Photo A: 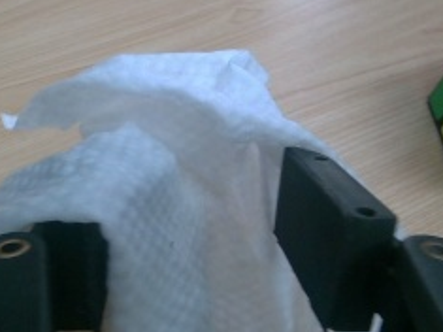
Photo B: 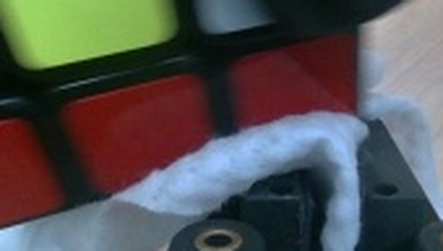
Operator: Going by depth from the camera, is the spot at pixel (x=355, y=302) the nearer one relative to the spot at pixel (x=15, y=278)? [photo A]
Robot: no
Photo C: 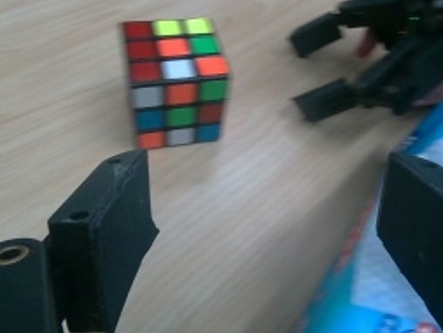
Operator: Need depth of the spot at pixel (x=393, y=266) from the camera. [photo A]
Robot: 3.0in or so.
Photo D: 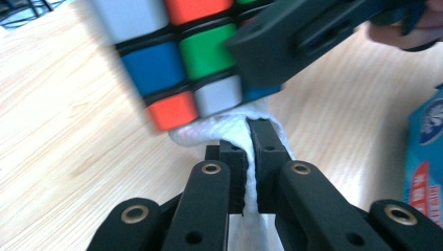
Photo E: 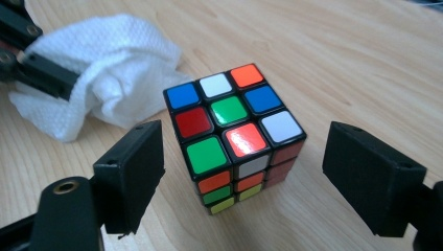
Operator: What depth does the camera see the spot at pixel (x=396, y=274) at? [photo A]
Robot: Its depth is about 3.0in.
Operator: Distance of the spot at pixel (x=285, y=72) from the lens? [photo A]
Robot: 8.3in, roughly.
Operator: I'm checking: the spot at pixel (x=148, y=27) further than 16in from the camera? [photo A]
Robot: no
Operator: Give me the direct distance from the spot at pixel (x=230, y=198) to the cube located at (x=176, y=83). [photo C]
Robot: Roughly 3.0in.
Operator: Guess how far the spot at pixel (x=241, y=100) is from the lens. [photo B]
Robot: Approximately 2.3in.
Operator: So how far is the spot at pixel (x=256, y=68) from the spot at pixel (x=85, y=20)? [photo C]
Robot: I'd say 5.8in.
